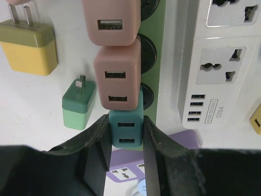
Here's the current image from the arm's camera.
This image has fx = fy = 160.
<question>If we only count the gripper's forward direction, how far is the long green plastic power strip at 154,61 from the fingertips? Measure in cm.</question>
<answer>Close to 2.7 centimeters.</answer>
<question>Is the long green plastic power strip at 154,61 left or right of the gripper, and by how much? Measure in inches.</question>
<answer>I'd say 0.9 inches right.</answer>
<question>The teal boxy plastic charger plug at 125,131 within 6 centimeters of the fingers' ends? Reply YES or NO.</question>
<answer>YES.</answer>
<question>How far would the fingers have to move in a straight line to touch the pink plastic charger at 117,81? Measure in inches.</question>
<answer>It's 2.4 inches.</answer>
